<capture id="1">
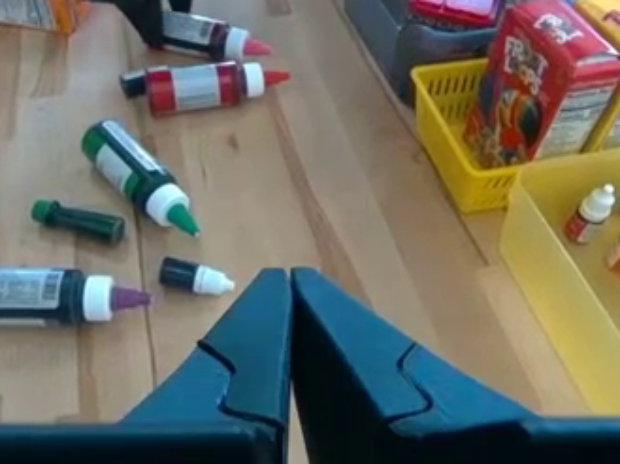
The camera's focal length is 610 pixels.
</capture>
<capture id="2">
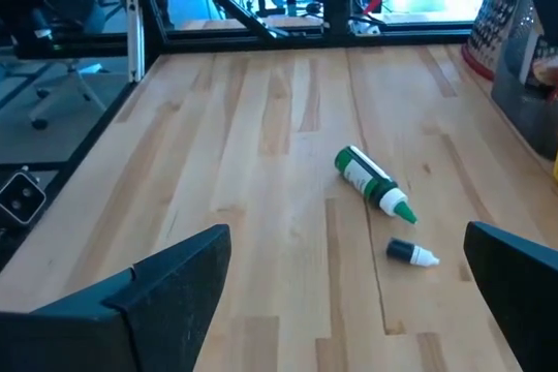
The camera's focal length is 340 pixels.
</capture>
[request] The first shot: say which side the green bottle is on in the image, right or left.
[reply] Left.
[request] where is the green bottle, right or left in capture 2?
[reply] Right.
